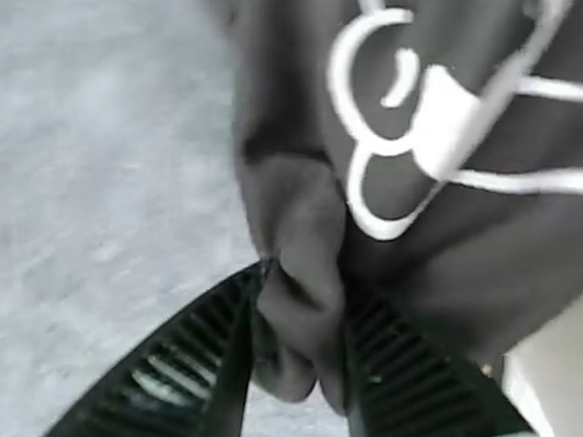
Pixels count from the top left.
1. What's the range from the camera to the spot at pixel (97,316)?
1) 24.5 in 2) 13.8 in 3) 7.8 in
3
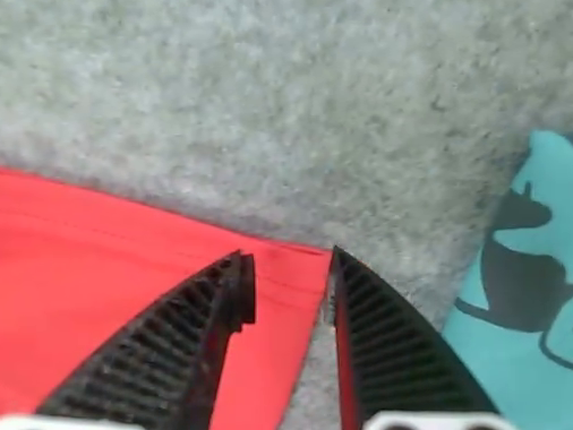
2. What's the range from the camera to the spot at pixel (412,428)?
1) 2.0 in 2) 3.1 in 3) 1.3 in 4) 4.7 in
2
